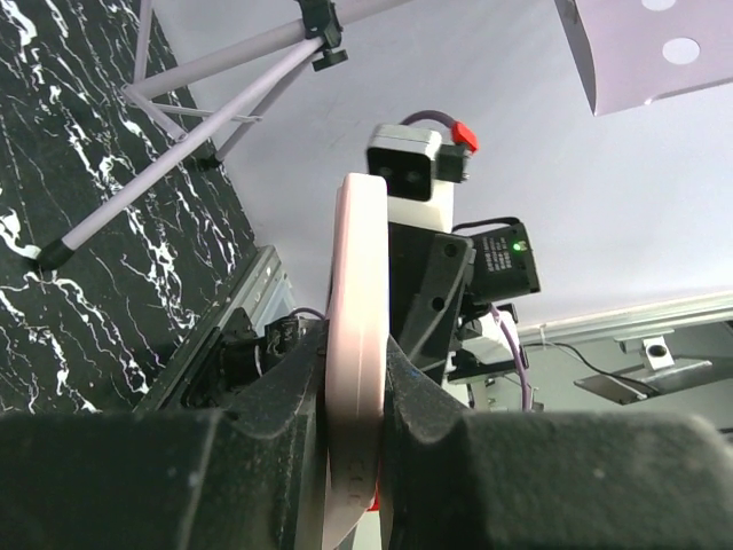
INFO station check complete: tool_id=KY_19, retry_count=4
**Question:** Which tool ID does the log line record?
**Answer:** The log line records the tool ID KY_19.

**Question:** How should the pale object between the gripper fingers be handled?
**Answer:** Keep a steady, gentle grip so it isn't dropped or crushed.

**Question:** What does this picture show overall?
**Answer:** Dark gripper fingers hold a pale pinkish object in front of robotic equipment, with tripod-like legs standing on a black surface with white veins.

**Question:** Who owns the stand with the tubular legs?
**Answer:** The photo can't tell.

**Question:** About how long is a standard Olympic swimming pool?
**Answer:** 50 metres

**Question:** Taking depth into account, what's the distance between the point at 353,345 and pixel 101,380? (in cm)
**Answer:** Around 40.2 cm, point to point.

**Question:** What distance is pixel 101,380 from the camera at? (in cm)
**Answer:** The camera is 40.6 cm from pixel 101,380.

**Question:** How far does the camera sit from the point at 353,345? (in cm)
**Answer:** I'd say 9.0 cm.

